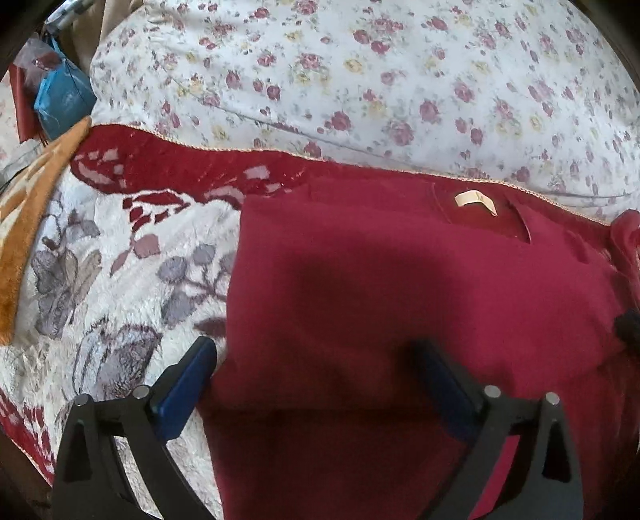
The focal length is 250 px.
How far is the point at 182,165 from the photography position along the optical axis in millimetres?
286

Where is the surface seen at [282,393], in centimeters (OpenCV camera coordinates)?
(-1.5, 5.4, 9.6)

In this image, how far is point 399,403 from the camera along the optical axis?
0.309 feet

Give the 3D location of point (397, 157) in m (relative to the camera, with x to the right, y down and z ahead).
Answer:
(0.100, -0.138, 0.273)

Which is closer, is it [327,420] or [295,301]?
[327,420]

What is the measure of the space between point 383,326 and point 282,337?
4.8cm

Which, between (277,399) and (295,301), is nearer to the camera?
(277,399)

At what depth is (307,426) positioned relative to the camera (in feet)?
0.30

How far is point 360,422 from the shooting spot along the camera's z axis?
0.300ft

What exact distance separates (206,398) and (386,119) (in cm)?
31.4

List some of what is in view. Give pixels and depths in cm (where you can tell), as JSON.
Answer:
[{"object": "patterned blanket", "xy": [104, 280]}, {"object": "orange checked cushion", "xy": [27, 207]}, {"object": "dark red shirt", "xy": [401, 305], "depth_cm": 11.9}, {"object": "floral white duvet", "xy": [359, 72], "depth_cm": 22.7}, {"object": "blue bag", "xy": [60, 99]}, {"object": "cream neck label", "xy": [473, 199], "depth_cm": 19.5}]

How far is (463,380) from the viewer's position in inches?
2.74

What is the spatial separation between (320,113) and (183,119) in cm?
21.8

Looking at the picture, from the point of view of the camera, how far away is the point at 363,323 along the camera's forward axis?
11.5 centimetres

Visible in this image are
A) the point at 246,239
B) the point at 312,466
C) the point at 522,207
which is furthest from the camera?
the point at 522,207

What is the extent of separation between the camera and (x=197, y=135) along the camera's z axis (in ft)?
0.99

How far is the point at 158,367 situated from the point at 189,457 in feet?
0.19

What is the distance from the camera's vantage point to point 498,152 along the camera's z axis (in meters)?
0.23
